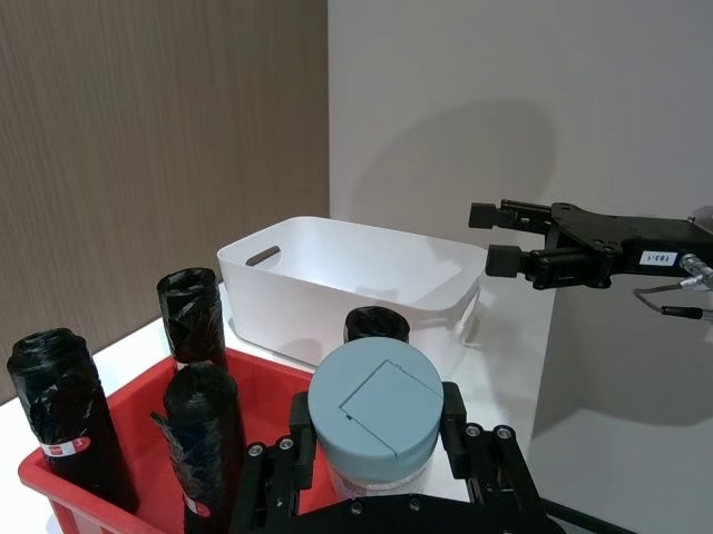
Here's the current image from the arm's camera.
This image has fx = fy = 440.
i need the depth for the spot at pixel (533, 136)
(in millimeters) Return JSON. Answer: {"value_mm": 750}
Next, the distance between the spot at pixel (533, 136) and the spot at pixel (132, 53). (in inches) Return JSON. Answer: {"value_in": 24.2}
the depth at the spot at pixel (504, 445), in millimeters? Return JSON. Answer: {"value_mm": 150}
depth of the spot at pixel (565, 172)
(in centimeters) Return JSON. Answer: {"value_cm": 74.7}
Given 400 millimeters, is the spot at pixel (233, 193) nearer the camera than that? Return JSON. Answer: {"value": false}
